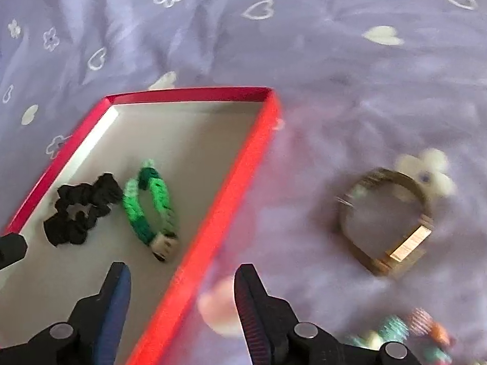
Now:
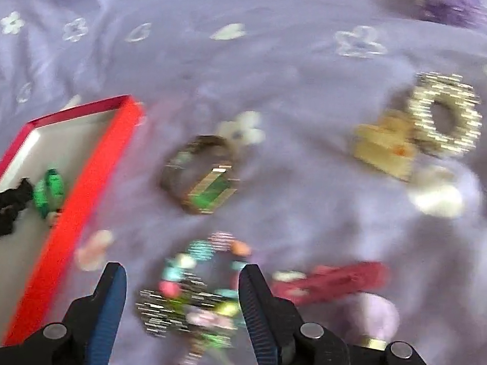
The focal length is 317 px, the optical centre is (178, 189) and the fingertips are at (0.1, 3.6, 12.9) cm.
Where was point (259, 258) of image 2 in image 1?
[457, 348]
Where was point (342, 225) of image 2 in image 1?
out of view
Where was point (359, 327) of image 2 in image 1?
out of view
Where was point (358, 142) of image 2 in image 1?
out of view
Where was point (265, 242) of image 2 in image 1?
[460, 326]
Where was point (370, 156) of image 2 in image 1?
out of view
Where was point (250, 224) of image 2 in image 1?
[445, 301]
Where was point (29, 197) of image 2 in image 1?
[110, 200]
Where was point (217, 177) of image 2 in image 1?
[424, 237]
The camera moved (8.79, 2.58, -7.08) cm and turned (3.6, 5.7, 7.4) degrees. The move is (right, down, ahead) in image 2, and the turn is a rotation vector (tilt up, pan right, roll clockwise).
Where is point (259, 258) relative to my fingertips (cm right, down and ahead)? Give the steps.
Match in image 1: (457, 348)
Lens distortion: too large to triangulate
Depth ≈ 17.6 cm
Right of the camera ≈ 4.7 cm
Down from the camera ≈ 4.0 cm
Offset = (right, down, depth) - fingertips = (4.7, 4.0, 17.6) - (0.1, 3.6, 12.9) = (4.6, 0.4, 4.7) cm
Would closing now pinch that exact spot? no
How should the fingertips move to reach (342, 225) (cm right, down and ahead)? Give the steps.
Match in image 1: out of view, so can't triangulate
Depth ≈ 16.1 cm
Right of the camera ≈ 9.2 cm
Down from the camera ≈ 2.0 cm
Offset = (right, down, depth) - fingertips = (9.2, 2.0, 16.1) - (0.1, 3.6, 12.9) = (9.1, -1.6, 3.2) cm
Would closing now pinch that exact spot? no
